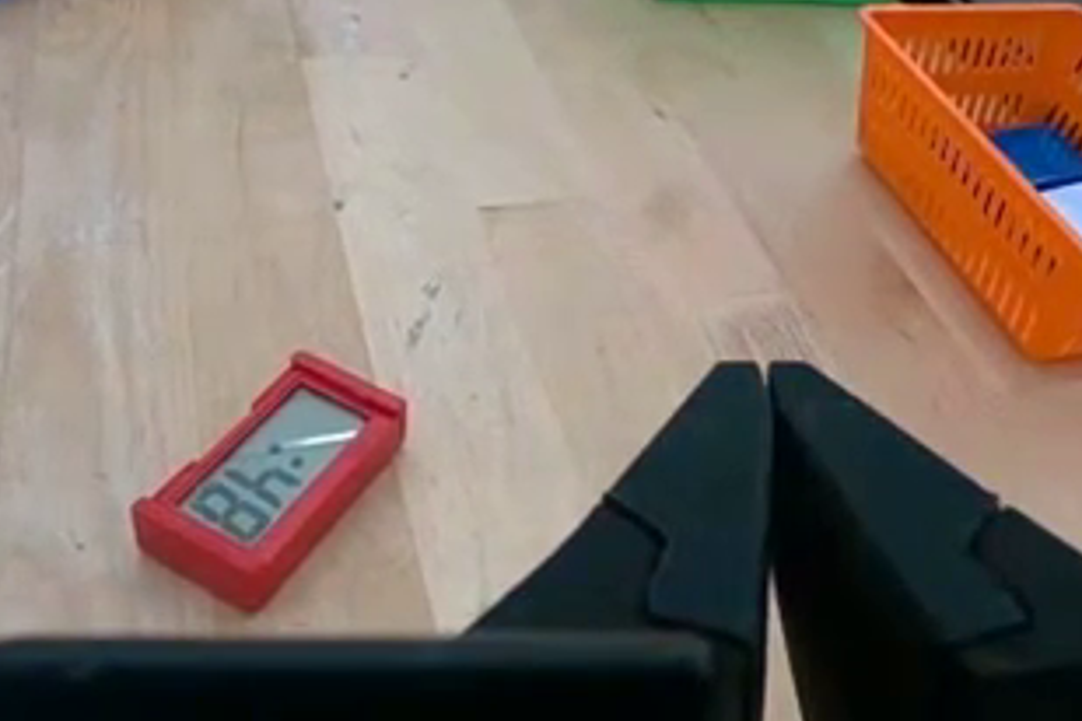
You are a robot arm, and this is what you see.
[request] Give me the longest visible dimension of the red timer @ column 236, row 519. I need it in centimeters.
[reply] ~6.2 centimeters
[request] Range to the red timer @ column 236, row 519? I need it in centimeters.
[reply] ~26.5 centimeters
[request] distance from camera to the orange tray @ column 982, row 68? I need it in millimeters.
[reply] ~466 millimeters
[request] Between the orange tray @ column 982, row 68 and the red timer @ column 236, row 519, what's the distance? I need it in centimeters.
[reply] ~32.9 centimeters
